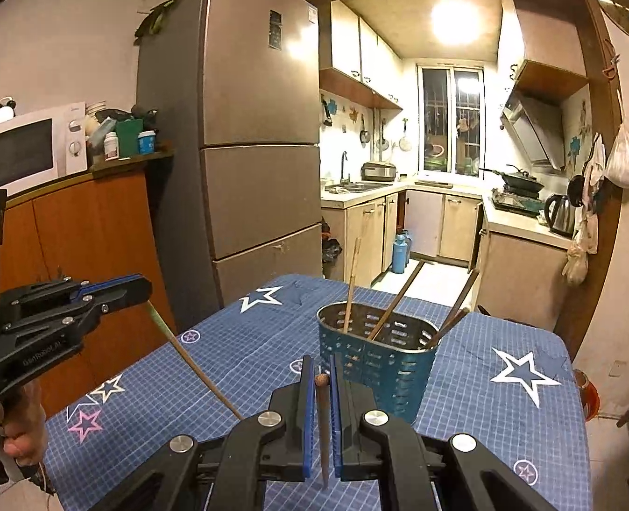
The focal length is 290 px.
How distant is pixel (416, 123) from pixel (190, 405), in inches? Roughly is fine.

135 in.

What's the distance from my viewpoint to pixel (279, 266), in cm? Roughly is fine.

109 cm.

